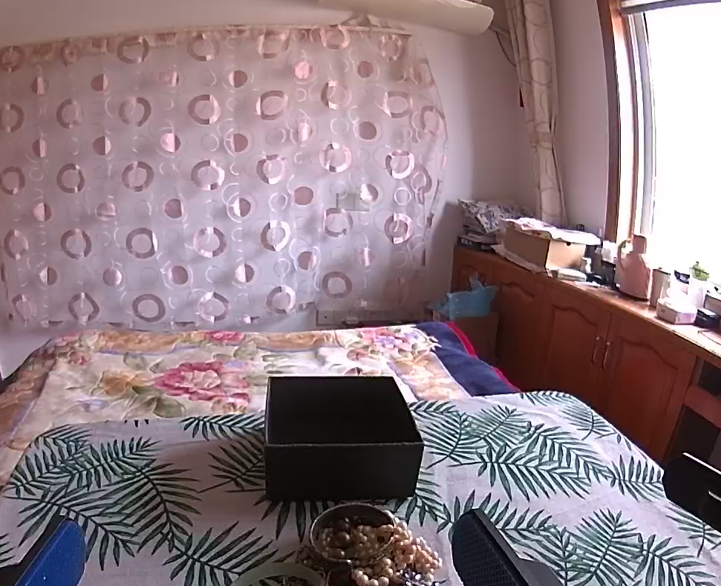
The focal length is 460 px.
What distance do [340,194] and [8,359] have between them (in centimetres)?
189.4

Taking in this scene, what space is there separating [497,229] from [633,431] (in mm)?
1191

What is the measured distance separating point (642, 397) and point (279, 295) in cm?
168.4

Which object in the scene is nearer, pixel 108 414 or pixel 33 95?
pixel 108 414

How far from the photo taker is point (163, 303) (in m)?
2.062

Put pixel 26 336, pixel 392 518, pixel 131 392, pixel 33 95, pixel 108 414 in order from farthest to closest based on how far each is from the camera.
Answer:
pixel 26 336 → pixel 33 95 → pixel 131 392 → pixel 108 414 → pixel 392 518

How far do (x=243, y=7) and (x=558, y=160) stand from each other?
5.532 feet

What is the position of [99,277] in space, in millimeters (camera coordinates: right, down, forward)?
(-1221, -118, 1929)

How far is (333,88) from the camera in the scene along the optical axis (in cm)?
209.5

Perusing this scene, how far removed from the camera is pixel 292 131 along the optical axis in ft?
6.843

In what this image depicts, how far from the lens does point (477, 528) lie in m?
0.096

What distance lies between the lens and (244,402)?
1071mm

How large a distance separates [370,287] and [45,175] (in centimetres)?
170.1

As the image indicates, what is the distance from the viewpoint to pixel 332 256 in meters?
2.283

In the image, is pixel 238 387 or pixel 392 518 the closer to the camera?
pixel 392 518

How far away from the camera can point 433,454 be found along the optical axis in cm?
43.0

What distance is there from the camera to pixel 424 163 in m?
2.312

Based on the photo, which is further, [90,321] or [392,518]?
[90,321]

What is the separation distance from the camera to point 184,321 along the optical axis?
2.114 metres

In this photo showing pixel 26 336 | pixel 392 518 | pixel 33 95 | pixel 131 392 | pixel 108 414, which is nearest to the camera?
pixel 392 518

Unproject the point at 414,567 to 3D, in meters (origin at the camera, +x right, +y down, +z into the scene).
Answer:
(0.044, 0.182, 0.270)

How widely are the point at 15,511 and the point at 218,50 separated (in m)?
2.137

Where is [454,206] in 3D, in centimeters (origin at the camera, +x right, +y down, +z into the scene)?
(51.8, -48.0, 242.9)
